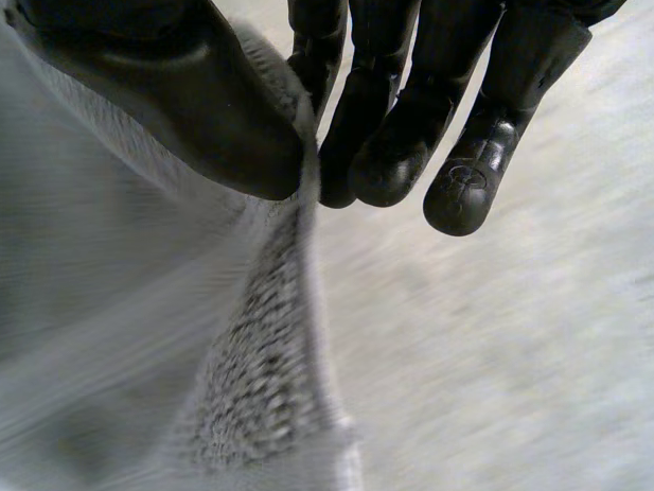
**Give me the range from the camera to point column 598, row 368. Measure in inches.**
11.8 in

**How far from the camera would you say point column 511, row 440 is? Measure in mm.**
298 mm

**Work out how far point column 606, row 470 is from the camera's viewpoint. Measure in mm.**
304 mm

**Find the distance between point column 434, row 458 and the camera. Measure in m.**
0.298 m

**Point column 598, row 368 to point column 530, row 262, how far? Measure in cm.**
9.3 cm

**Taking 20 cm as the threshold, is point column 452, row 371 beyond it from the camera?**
Yes

